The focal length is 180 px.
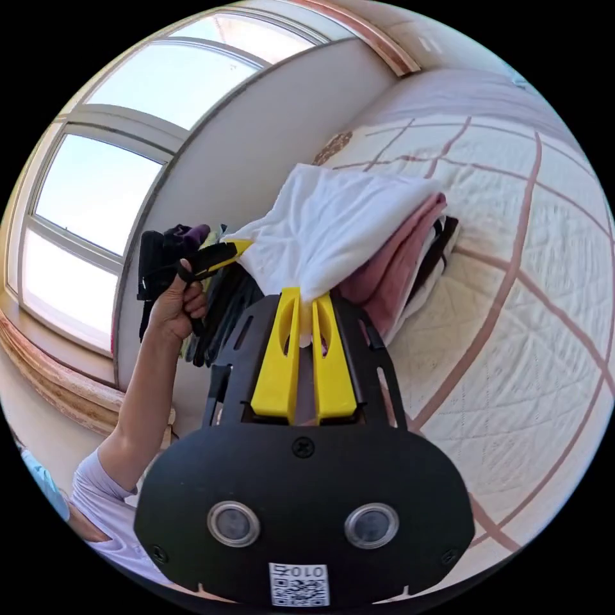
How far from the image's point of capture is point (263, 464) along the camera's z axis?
0.040m

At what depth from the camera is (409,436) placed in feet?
0.150

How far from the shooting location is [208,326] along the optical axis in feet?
1.387

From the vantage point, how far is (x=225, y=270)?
0.393 metres

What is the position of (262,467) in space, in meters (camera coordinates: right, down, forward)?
(-0.013, 0.044, 0.039)

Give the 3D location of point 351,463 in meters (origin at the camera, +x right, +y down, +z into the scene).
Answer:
(0.013, 0.044, 0.041)

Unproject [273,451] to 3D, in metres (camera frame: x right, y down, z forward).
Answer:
(-0.010, 0.040, 0.043)

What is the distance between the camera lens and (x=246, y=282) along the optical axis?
406 millimetres

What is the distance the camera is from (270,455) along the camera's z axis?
0.139 feet

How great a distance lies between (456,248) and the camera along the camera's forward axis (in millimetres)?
164

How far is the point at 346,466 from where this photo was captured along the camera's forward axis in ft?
0.132

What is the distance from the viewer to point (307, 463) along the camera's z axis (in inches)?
1.62
